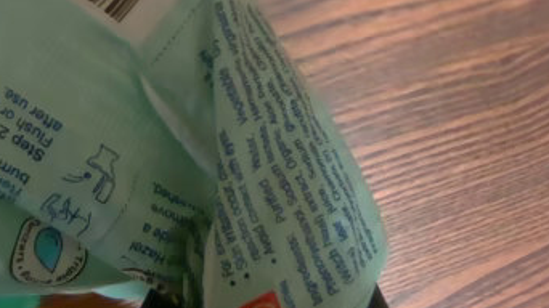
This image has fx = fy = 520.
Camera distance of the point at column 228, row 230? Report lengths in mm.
Around 71 millimetres.
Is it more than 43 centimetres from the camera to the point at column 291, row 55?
No.
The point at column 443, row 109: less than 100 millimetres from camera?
No.
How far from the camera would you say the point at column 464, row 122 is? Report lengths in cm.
20.4 centimetres.
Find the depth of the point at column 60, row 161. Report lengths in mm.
Approximately 78 millimetres.
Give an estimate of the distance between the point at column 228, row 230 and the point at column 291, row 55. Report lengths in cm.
~11.7 centimetres
